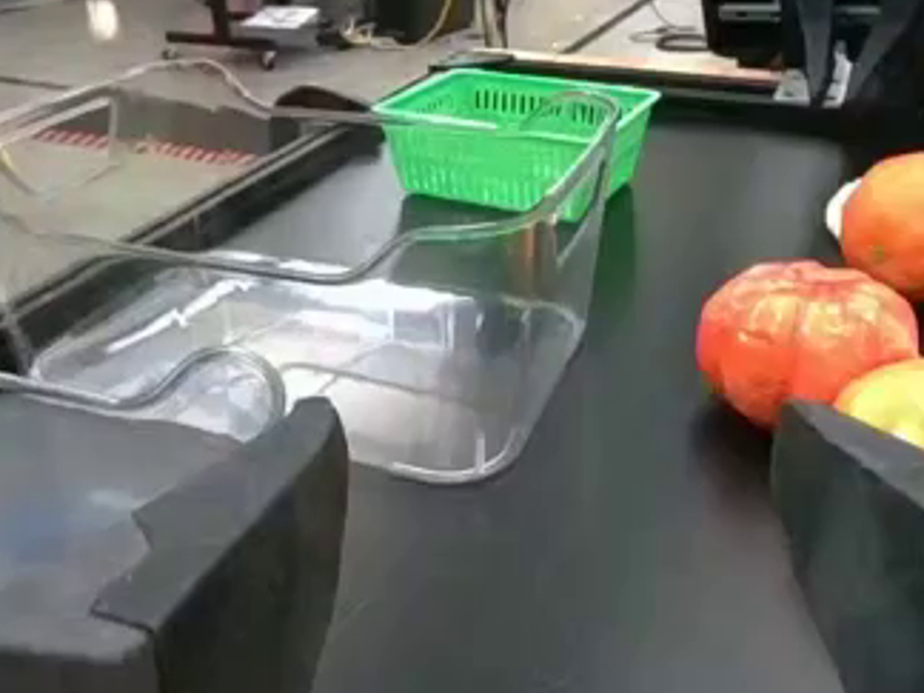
**Approach-axis distance from fingertips to the red toy tomato at pixel (805, 323), please. (Unit: centimeters) A rough figure will do. Number only.**
21

**Sideways, where's the red toy tomato at pixel (805, 323) compared to the fingertips, in centimeters? A rough figure will do. Number only. Count right as positive.**
11

